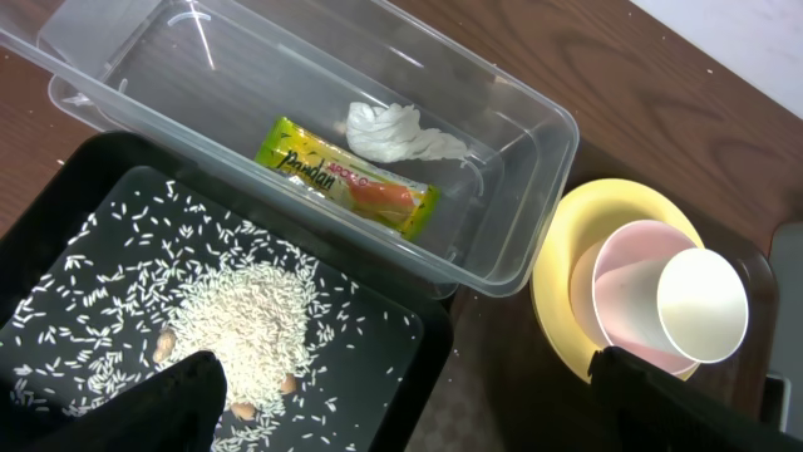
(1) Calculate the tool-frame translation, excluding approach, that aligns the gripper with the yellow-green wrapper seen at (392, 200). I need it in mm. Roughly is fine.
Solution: 10 millimetres to the left; 46 millimetres down
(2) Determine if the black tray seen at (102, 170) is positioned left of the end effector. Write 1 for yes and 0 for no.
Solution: 1
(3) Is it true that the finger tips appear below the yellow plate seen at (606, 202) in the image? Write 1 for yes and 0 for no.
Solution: 1
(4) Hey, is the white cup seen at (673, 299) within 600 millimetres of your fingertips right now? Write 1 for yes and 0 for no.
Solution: 1
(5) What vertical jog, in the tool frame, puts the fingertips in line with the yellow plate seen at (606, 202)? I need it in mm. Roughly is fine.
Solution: 70 millimetres down
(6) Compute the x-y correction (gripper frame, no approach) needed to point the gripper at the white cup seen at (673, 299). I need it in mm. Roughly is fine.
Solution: 182 millimetres to the right; 93 millimetres down
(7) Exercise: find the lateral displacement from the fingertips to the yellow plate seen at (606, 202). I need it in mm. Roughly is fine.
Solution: 182 millimetres to the right
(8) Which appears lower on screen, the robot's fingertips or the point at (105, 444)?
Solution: the point at (105, 444)
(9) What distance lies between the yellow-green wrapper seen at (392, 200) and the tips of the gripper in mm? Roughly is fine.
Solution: 222 millimetres
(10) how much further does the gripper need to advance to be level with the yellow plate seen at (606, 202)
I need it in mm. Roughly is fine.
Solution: 269 millimetres
